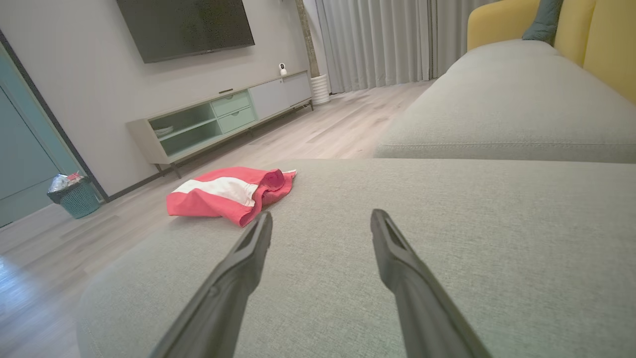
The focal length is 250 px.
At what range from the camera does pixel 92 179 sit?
1741mm

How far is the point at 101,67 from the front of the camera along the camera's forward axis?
170.8cm

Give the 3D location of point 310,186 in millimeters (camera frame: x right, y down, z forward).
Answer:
(-12, -20, 412)

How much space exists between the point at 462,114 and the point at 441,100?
0.173 metres

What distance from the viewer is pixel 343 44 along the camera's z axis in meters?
3.694

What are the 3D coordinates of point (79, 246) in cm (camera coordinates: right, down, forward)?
(-133.4, 27.1, 131.4)

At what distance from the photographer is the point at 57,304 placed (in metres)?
0.923

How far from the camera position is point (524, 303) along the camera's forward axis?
16.1cm

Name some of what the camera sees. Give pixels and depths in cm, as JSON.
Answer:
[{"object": "red garment", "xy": [231, 194], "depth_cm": 38.1}, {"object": "low cabinet", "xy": [223, 116], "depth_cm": 223.3}]

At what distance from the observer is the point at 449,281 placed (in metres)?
0.192

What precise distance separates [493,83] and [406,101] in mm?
1848

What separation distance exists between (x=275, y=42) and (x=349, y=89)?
1450mm

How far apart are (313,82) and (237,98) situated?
53.65 inches

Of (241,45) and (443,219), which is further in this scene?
(241,45)

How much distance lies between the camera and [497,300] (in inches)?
6.65

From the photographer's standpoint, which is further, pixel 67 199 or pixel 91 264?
pixel 67 199

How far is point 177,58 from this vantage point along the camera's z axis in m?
2.121

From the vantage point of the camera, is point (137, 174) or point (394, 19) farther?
point (394, 19)
